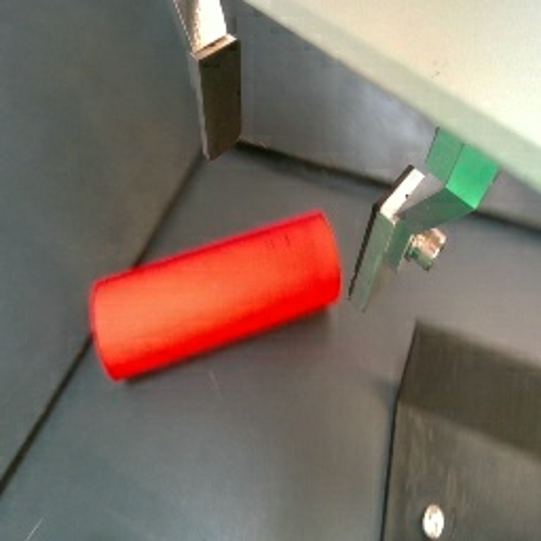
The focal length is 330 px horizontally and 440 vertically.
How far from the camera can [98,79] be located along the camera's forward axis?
25.7 cm

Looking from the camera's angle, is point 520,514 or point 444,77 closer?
point 444,77

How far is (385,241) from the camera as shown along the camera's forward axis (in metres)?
0.114

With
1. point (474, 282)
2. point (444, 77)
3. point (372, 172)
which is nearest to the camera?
point (444, 77)

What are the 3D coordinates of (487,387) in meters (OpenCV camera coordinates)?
(0.128, 0.050, 0.188)

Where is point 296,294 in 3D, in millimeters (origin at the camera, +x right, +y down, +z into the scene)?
(21, 10, 209)

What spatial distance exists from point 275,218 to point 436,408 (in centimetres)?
16.2

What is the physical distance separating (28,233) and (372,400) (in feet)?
0.778

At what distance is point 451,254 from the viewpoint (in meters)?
0.264

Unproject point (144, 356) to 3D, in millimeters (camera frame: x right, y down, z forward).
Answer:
(-72, 38, 198)

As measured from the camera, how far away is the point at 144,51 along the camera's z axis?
29.1cm

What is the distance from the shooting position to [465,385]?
0.191 m

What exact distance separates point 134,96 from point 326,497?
0.884ft

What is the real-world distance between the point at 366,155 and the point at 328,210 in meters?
0.051

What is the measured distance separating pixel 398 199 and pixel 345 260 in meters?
0.155

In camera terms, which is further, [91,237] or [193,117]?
[193,117]

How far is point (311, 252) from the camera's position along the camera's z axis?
210mm

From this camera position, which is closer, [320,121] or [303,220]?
[303,220]

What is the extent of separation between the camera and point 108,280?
20.6 cm

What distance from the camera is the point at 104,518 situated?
18.5 cm

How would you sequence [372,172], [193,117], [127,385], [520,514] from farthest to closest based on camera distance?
[193,117] > [372,172] > [127,385] > [520,514]

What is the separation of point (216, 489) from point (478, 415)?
156 millimetres

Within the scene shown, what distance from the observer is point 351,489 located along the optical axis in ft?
0.618
